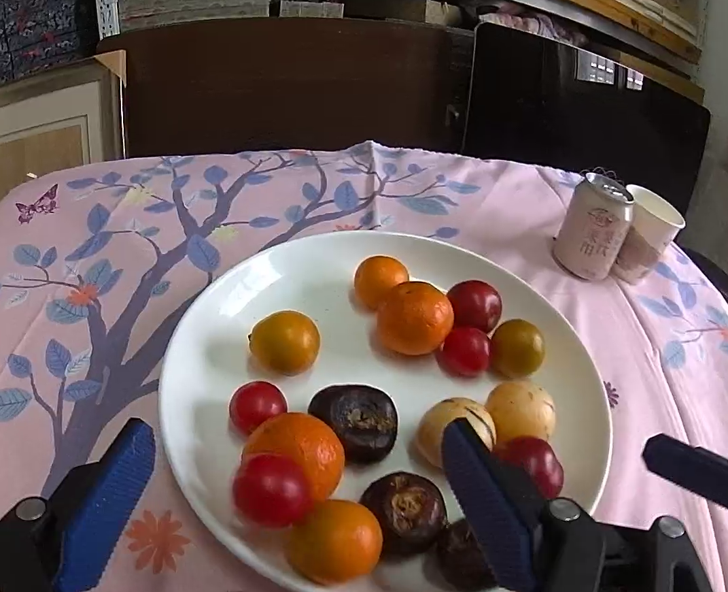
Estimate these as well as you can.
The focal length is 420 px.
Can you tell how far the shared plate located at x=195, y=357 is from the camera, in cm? 21.6 centimetres
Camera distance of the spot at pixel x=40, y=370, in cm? 21.2 centimetres
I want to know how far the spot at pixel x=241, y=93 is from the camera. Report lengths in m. 0.904 metres
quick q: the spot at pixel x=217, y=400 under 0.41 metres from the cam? yes
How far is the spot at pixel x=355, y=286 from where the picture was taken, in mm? 283 millimetres
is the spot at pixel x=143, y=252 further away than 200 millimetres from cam yes
